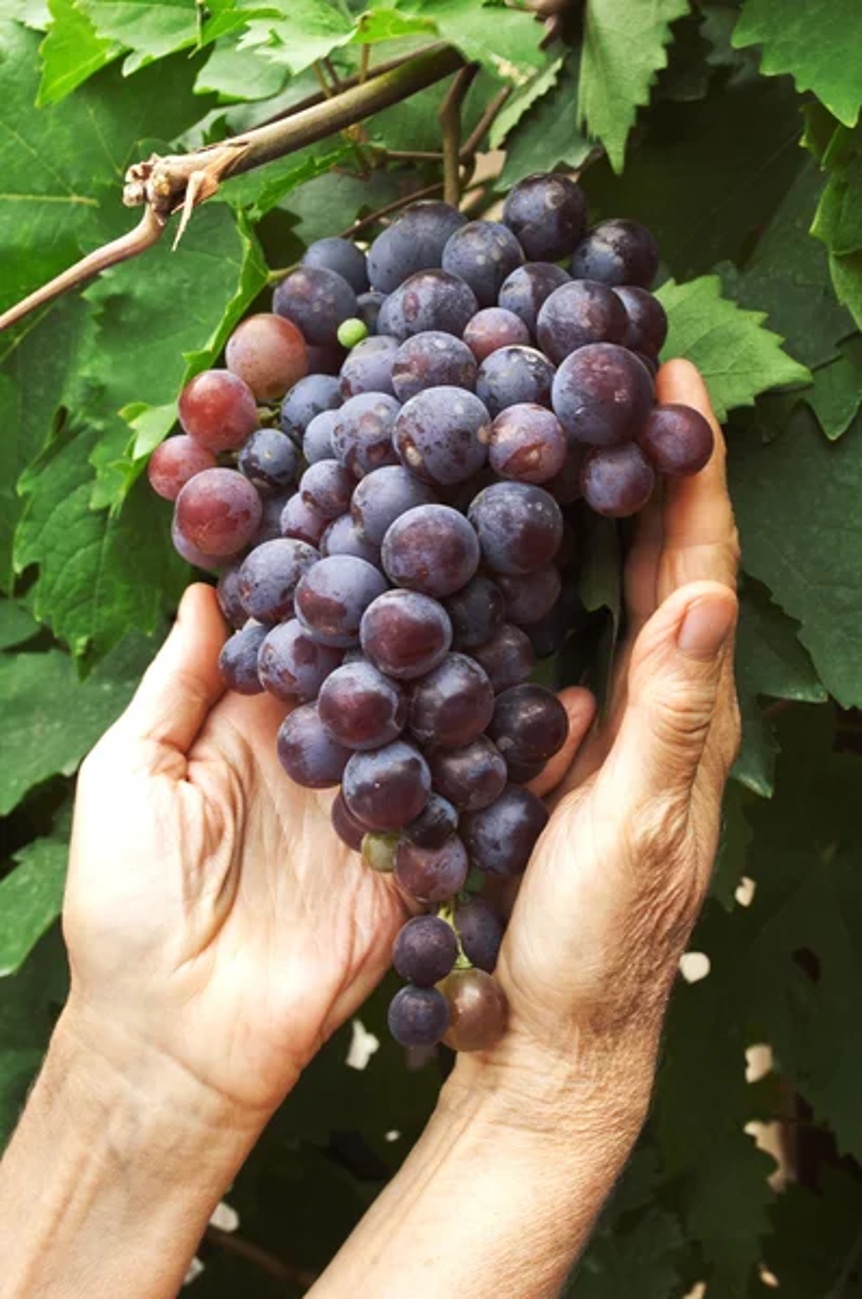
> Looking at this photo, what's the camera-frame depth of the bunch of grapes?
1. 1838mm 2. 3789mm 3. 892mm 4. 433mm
4
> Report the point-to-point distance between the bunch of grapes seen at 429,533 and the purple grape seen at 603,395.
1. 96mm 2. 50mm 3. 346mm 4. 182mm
2
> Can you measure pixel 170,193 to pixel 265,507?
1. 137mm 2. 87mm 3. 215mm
2
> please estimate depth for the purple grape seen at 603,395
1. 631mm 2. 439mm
2
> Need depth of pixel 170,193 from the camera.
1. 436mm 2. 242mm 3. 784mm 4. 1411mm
1
